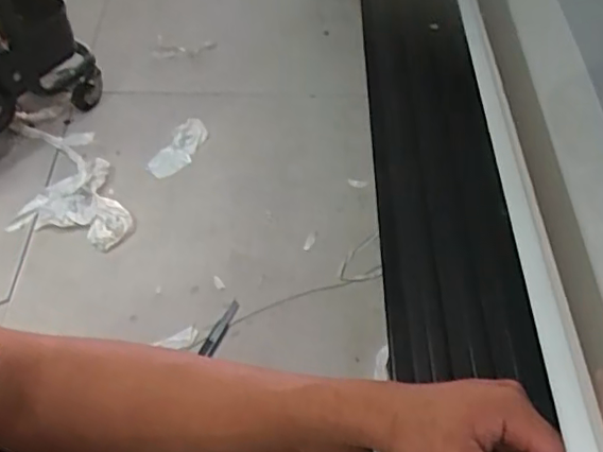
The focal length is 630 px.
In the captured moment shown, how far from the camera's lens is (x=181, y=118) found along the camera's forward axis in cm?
122.6

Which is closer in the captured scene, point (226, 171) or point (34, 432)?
point (34, 432)

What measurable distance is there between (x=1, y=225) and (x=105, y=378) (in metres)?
0.75

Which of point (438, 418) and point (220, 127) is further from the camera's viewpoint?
point (220, 127)

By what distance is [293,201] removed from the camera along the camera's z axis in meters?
1.11

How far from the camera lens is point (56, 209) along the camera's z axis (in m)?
1.07

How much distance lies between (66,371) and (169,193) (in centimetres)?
71.4

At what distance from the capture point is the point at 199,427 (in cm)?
41.3

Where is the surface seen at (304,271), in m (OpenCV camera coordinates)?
(0.004, 0.073, 1.027)

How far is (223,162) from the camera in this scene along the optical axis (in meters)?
1.19

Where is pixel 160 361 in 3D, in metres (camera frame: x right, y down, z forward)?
(-0.095, 0.092, 0.427)

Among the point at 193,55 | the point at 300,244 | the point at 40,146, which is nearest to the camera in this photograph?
the point at 300,244

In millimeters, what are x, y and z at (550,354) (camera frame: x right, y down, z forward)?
(146, 76, 370)

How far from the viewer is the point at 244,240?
3.506 ft

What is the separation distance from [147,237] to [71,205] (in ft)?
0.48

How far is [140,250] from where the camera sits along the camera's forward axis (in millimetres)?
1044

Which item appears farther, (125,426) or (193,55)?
(193,55)

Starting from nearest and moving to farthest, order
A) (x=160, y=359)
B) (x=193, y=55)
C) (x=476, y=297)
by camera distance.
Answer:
1. (x=160, y=359)
2. (x=476, y=297)
3. (x=193, y=55)

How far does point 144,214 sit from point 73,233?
0.12m

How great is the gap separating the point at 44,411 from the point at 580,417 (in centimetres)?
32.1

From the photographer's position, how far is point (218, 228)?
1065mm

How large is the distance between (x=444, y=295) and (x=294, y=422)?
0.19 metres

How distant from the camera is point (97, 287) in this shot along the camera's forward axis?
1.02m
